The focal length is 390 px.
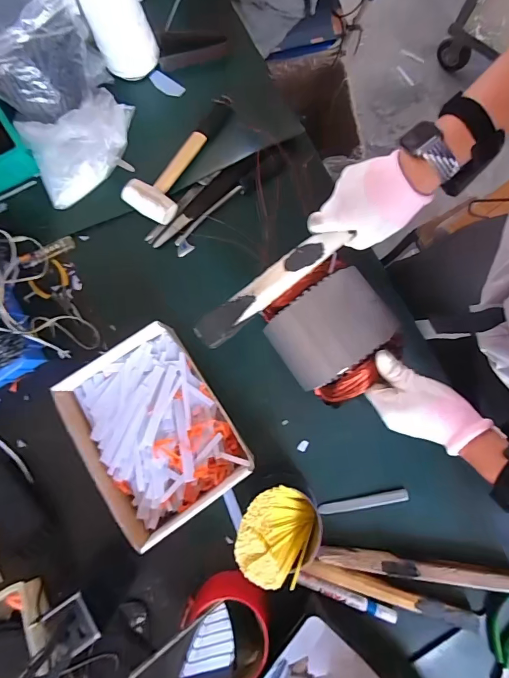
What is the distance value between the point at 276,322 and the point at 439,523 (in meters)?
0.385

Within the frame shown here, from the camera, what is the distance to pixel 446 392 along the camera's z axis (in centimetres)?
43.2

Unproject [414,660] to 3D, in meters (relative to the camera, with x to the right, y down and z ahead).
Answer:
(0.217, 0.425, 0.580)

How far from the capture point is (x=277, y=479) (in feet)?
1.976

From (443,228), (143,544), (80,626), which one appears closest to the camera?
(80,626)

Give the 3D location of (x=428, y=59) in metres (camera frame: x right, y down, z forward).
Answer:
(0.788, -1.268, 1.552)

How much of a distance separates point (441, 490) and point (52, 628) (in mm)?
510

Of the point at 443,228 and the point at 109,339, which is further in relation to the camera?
the point at 443,228

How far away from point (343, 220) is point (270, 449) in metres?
0.359

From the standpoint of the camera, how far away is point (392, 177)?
383 millimetres

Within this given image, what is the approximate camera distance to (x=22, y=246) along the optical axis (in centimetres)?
64.0

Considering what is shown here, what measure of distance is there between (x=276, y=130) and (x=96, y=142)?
30.2cm

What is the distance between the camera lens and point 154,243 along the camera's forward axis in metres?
0.639

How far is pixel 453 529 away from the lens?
593 mm

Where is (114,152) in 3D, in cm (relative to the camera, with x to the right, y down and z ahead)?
(-24.1, -32.6, 64.3)

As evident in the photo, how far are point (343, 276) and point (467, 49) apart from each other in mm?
1662

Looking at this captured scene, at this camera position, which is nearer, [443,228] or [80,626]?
[80,626]

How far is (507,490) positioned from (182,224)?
1.821ft

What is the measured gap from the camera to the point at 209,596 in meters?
0.552

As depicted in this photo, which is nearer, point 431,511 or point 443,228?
point 431,511

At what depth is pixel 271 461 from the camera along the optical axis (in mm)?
605

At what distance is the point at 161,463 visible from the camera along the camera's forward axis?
55.4 centimetres

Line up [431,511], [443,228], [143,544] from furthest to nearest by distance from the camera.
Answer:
[443,228]
[431,511]
[143,544]
